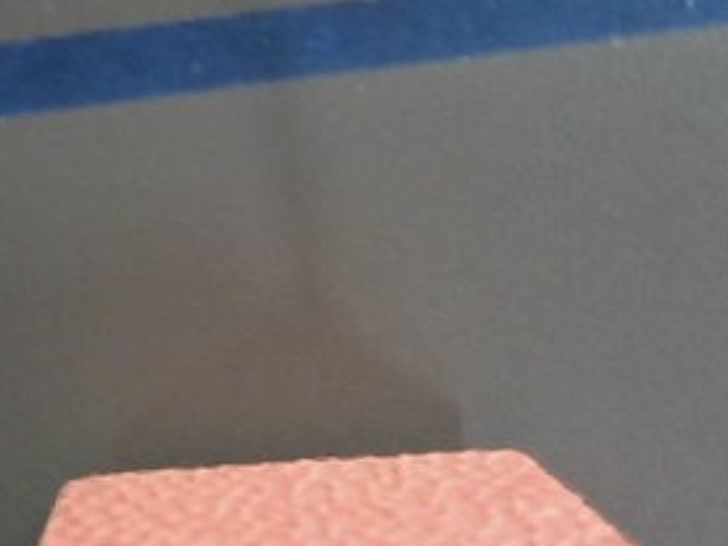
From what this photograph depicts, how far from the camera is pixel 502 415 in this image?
175 mm

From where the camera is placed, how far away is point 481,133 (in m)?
0.172

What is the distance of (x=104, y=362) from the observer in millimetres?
164

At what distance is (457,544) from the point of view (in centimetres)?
12.5

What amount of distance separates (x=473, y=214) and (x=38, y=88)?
0.203 ft

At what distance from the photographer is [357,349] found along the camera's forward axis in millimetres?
170

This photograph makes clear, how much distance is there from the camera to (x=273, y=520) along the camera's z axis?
0.435 ft

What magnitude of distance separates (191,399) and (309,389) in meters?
0.016

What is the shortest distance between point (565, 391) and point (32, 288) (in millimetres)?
74

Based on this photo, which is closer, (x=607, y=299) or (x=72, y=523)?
(x=72, y=523)

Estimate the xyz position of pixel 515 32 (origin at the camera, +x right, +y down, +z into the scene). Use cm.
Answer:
(2.1, -3.3, 17.1)

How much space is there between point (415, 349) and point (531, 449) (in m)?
0.021

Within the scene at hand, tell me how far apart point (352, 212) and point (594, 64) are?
0.132 ft

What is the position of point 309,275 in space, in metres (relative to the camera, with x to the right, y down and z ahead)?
(-0.007, 0.000, 0.168)

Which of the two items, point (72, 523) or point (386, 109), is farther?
point (386, 109)

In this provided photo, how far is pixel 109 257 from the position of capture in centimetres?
16.3

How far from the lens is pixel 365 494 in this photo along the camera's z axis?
14.0 cm

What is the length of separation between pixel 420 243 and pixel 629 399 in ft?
0.120

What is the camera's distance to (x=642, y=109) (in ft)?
0.576

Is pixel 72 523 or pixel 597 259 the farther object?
pixel 597 259

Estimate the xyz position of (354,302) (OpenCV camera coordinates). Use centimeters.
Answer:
(-0.1, 0.4, 17.0)
